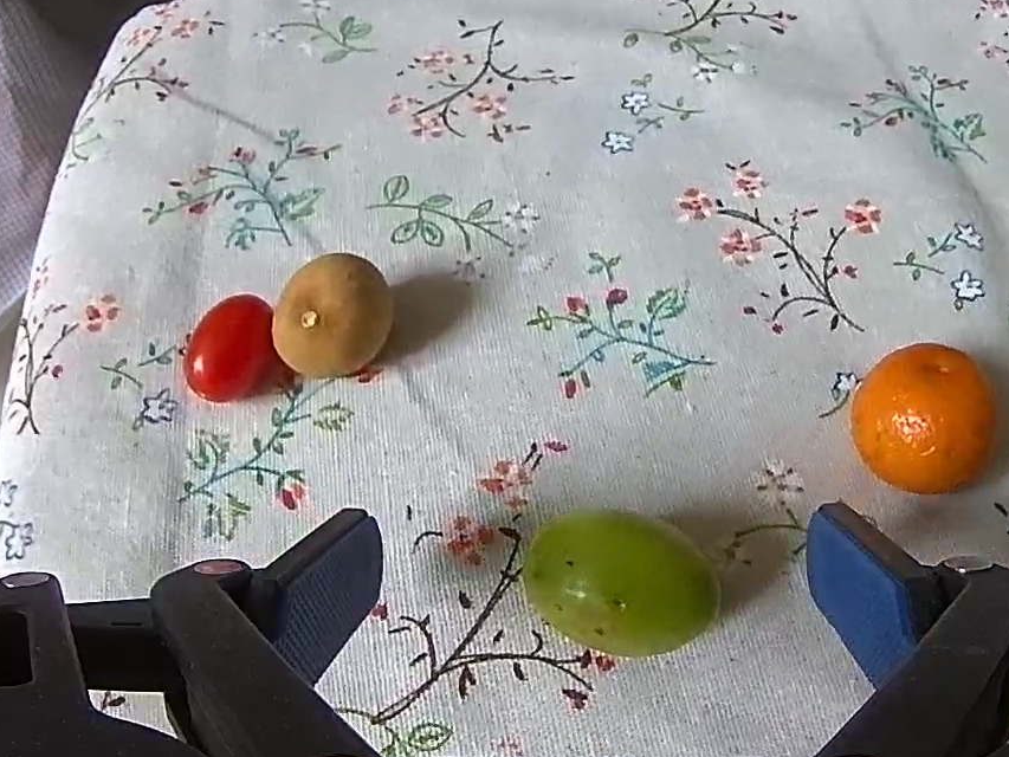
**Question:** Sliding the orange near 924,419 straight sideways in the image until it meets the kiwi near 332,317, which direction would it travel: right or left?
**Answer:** left

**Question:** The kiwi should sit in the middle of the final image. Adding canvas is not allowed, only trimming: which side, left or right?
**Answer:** right

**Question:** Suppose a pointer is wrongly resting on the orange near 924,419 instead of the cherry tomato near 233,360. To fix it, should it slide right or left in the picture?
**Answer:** left

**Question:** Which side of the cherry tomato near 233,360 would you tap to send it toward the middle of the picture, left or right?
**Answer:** left

